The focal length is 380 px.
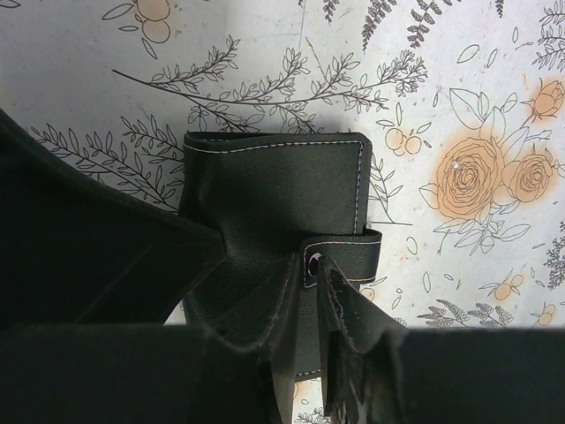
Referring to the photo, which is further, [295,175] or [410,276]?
[410,276]

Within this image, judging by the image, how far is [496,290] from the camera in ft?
0.688

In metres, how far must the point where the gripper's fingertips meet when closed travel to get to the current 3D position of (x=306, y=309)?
0.023

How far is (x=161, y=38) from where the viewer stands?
13.3 cm

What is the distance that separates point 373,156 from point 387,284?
0.217ft

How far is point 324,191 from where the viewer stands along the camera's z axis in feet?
0.482

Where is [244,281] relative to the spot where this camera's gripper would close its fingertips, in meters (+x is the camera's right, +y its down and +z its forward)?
(-0.025, 0.007, 0.001)

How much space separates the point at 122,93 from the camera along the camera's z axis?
0.135 meters

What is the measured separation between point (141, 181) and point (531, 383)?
0.139 metres

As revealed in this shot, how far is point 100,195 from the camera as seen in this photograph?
94 mm

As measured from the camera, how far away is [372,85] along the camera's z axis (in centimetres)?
15.6

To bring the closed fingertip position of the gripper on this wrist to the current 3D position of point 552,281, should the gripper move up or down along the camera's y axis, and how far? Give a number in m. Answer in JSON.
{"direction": "down", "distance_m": 0.023}

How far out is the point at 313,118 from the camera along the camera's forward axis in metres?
0.154

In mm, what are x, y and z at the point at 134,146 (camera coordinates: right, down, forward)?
(-53, -24, 141)

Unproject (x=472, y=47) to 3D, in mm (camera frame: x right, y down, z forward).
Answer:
(84, -73, 163)

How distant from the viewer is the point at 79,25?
12.7cm

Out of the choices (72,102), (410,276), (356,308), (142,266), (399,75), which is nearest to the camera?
(356,308)

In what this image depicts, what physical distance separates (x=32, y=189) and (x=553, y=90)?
0.218m

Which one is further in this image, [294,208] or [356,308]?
[294,208]

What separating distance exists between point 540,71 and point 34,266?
21.4cm

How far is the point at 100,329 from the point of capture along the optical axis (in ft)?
0.117

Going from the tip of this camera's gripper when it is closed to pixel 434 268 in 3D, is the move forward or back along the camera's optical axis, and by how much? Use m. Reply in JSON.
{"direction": "forward", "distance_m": 0.044}

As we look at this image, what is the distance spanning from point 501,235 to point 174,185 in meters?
0.169

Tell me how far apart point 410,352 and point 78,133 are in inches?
5.32

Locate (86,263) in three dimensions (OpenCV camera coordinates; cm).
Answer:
(-4.7, 1.3, 9.6)

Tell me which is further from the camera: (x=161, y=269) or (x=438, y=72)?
(x=438, y=72)

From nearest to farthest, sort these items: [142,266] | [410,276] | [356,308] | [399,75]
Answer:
[356,308]
[142,266]
[399,75]
[410,276]
